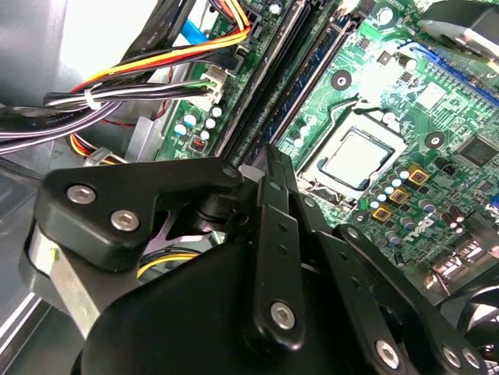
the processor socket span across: 6.4 cm
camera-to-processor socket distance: 20.0 cm
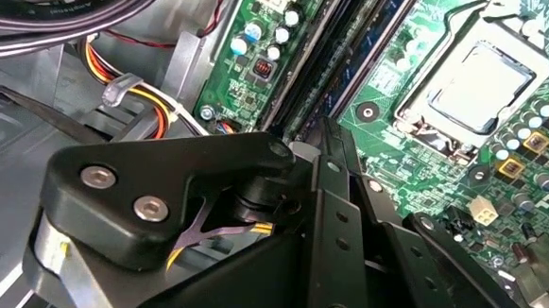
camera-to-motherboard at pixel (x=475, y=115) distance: 18.6 cm
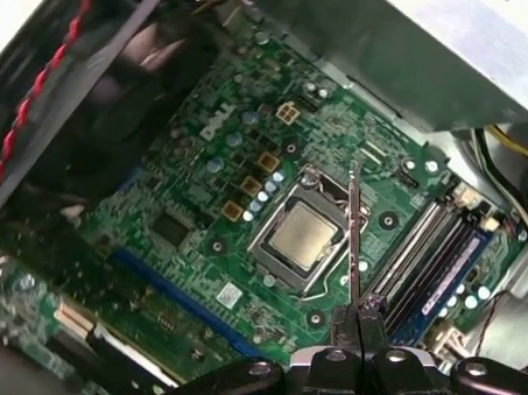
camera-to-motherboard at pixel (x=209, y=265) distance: 28.2 cm
